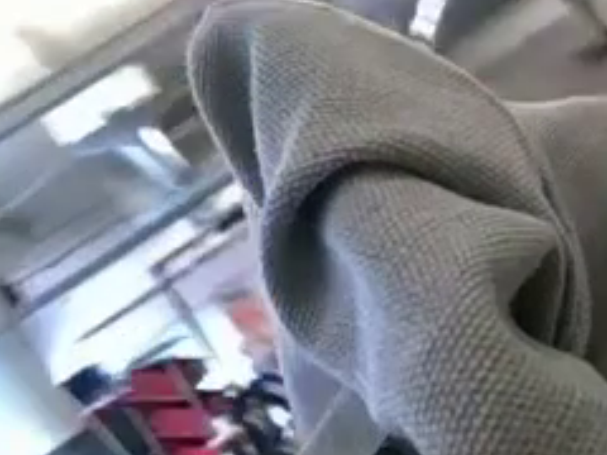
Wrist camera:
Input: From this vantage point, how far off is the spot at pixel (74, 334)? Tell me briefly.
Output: Relative to the camera, the spot at pixel (74, 334) sits at a depth of 4.42 m.
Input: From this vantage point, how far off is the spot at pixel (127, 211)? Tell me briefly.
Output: Relative to the camera, the spot at pixel (127, 211) sits at a depth of 4.47 m.
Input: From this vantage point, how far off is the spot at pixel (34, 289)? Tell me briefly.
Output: Relative to the camera, the spot at pixel (34, 289) sits at a depth of 4.55 m.
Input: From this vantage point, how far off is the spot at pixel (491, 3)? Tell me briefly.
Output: Relative to the camera, the spot at pixel (491, 3) sits at a depth of 4.32 m.
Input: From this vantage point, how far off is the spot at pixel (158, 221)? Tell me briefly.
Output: Relative to the camera, the spot at pixel (158, 221) sits at a depth of 4.42 m.
